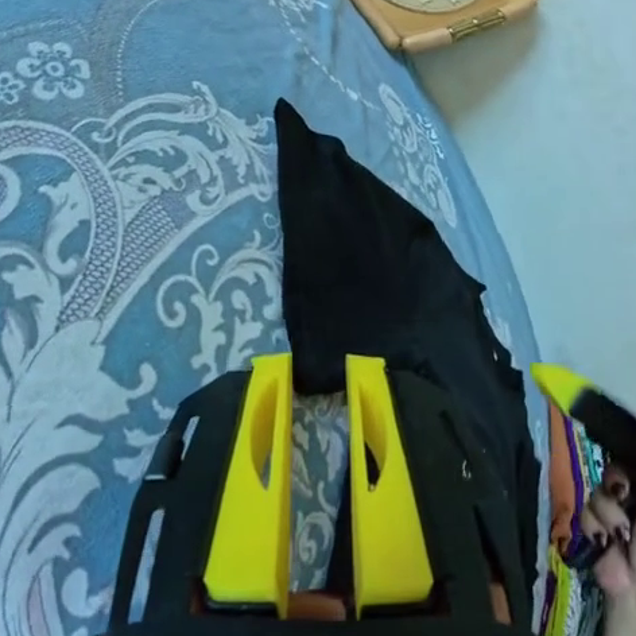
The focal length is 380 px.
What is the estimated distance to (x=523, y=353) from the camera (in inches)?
40.13

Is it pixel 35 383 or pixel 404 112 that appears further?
pixel 404 112

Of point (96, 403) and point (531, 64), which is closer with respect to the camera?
point (96, 403)

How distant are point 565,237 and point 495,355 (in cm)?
69.4

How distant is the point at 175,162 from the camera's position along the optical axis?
24.3cm

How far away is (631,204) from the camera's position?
949 millimetres

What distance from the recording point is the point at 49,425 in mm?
138

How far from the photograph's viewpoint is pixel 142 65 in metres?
0.239

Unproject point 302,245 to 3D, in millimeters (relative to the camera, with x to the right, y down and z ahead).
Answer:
(-14, -63, 328)

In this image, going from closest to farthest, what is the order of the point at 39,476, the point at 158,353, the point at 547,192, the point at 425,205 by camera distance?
the point at 39,476 → the point at 158,353 → the point at 425,205 → the point at 547,192

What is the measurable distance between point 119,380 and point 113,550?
8.3 centimetres

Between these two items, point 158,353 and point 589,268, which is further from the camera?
point 589,268

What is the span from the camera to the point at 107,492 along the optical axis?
147 millimetres

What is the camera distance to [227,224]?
0.265 meters

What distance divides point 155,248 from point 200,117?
133 mm

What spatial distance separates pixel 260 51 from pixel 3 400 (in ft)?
1.405

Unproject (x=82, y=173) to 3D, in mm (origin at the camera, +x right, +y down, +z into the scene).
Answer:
(-133, -86, 186)

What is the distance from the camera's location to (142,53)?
241mm

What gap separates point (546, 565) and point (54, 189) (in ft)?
4.487

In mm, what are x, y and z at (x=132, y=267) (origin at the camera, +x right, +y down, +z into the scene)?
(-103, -30, 198)

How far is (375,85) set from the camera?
652mm

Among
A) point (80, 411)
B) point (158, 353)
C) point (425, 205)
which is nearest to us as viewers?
point (80, 411)

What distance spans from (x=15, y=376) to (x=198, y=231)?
0.147 meters
